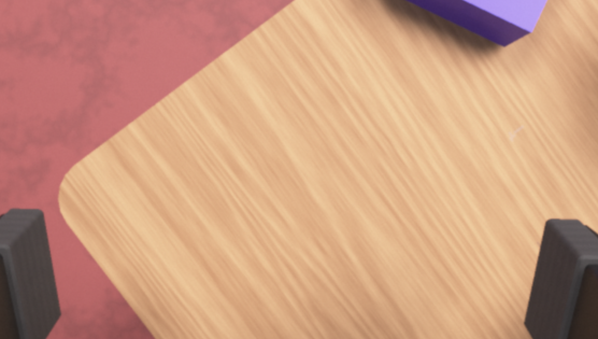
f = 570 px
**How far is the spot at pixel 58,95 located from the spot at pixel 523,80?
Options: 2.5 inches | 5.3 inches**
5.3 inches

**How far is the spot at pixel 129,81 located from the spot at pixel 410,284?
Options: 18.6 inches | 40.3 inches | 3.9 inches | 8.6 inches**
3.9 inches

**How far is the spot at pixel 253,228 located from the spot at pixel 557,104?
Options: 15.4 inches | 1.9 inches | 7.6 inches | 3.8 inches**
3.8 inches

